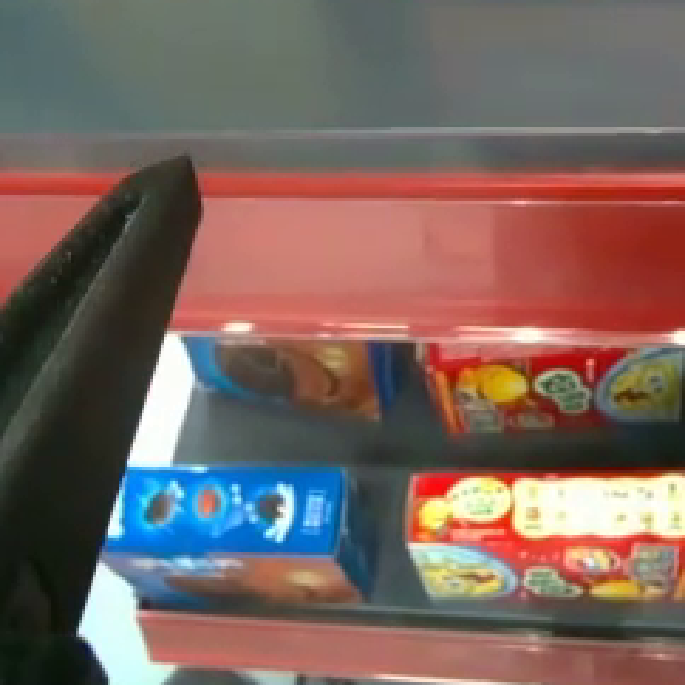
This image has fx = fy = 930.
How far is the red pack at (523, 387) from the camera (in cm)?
54.9
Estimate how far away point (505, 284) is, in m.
0.21
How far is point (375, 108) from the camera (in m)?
0.21
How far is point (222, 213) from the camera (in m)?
0.20
